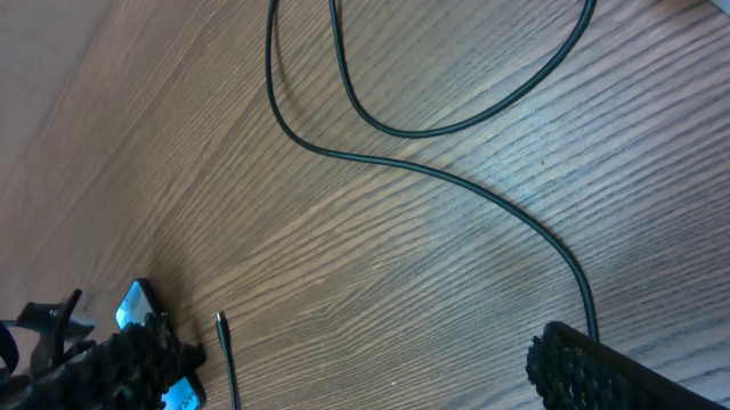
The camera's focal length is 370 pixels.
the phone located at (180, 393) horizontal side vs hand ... left
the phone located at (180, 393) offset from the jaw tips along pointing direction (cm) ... 17.6
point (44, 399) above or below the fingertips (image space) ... below
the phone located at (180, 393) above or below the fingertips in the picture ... below
